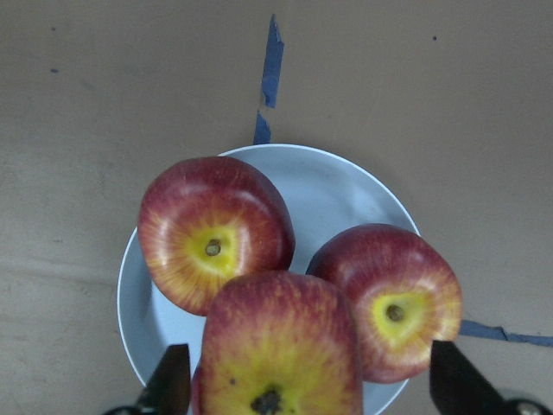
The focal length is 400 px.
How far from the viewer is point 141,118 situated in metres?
0.236

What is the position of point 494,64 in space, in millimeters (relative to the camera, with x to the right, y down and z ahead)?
(129, -86, 237)

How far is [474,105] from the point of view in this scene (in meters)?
0.239

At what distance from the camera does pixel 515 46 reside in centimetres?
23.6

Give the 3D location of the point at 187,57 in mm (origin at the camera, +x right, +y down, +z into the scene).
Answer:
(-53, -88, 233)

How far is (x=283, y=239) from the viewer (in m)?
0.179

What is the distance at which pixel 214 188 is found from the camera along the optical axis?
171 millimetres

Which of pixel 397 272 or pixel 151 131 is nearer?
pixel 397 272

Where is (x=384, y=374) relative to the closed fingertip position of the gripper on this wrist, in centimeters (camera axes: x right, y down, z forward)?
(3.5, 1.6, 1.8)

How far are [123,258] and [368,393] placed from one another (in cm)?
16.0

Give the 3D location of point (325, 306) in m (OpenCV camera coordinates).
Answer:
(0.016, 0.032, 0.131)

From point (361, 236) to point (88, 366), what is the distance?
0.189 m

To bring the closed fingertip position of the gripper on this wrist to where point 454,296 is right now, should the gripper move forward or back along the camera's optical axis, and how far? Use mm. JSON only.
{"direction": "forward", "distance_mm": 20}

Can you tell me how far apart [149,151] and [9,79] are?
3.56 inches

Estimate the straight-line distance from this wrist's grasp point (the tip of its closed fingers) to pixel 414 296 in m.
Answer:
0.055

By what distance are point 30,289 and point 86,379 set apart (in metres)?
0.066

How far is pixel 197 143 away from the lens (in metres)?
0.238

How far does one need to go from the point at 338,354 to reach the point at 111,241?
6.66 inches

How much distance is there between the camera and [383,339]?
177 millimetres

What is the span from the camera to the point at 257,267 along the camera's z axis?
0.175m

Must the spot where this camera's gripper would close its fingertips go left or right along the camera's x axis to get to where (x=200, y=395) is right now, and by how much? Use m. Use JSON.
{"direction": "left", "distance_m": 0.037}

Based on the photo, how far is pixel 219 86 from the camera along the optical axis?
9.24 inches

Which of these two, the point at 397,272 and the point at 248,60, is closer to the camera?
the point at 397,272

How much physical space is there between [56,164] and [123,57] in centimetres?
7.5
